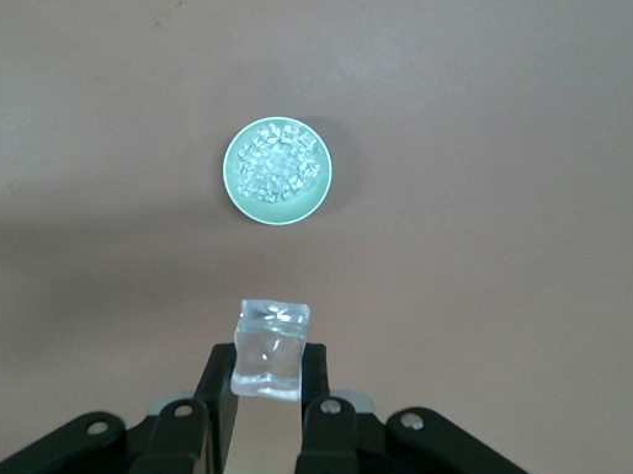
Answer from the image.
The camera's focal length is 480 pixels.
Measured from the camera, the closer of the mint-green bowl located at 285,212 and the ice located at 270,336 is the ice.
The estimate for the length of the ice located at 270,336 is 32 millimeters.
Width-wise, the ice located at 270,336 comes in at 22 millimeters.
